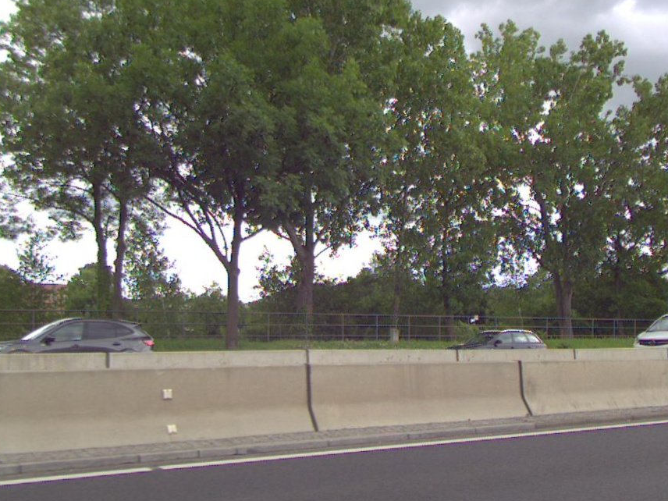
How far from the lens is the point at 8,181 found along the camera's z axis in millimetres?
31950

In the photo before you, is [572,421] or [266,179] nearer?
[572,421]

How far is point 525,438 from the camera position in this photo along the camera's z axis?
8.63 m

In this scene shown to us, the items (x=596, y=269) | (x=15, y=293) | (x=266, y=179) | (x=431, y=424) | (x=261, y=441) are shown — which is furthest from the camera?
(x=596, y=269)

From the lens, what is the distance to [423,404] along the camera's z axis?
382 inches

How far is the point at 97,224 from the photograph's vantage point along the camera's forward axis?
3196 centimetres

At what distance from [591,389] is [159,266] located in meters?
29.6

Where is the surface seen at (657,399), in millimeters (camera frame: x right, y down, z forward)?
(5049, 2257, 12038)

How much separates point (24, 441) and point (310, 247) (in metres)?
31.3

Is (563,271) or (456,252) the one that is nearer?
(456,252)

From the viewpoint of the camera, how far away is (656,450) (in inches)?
321

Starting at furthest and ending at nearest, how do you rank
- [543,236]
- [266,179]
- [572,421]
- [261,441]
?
[543,236] → [266,179] → [572,421] → [261,441]

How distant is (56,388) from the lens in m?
7.33

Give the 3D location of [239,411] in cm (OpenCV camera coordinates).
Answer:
(-104, 170, 832)

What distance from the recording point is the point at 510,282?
52258mm

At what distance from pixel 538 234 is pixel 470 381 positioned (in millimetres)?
40521

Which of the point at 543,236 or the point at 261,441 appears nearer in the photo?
the point at 261,441

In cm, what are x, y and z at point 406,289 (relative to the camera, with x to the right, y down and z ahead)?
(448, 237, 4798)

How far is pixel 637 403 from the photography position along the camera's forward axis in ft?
38.0

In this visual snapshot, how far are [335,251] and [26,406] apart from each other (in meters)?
34.6

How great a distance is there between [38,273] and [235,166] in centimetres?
1466

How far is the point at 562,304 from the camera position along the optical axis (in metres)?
48.2

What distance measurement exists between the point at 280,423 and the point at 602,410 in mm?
5065
